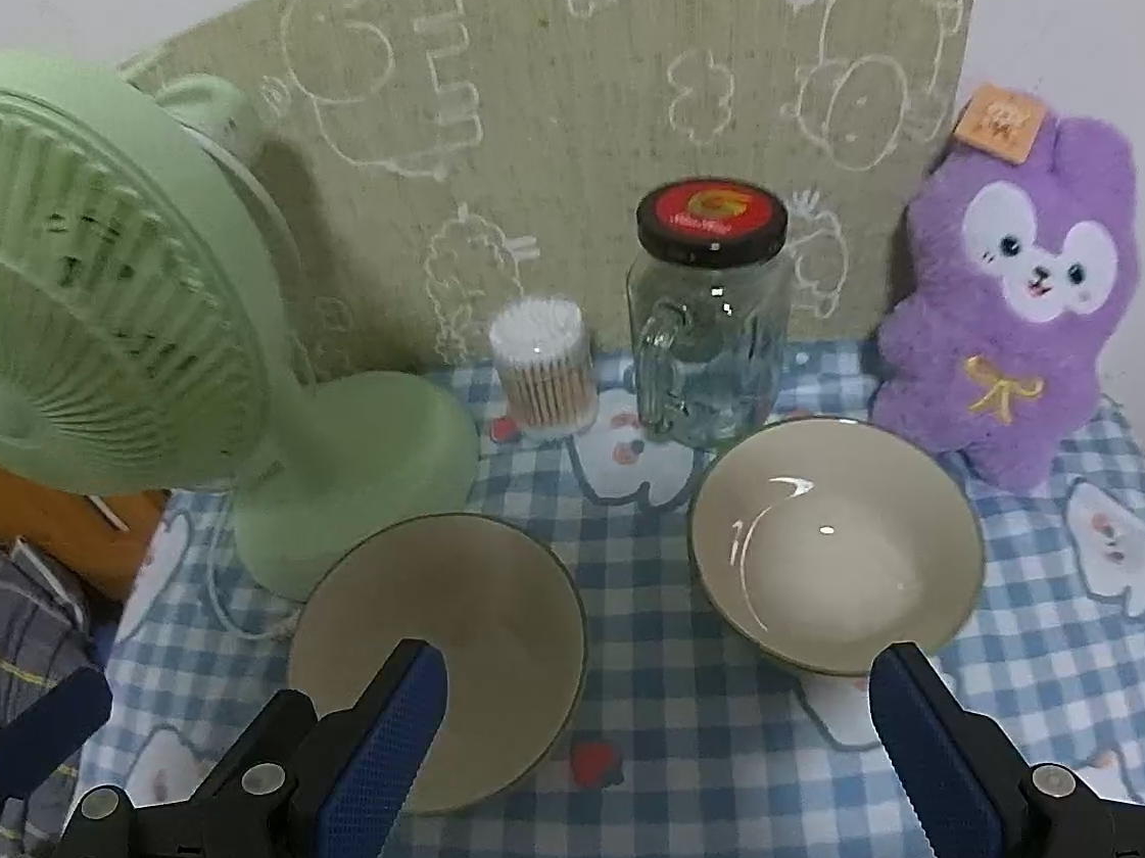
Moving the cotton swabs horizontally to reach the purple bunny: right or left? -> right
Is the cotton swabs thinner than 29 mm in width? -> no
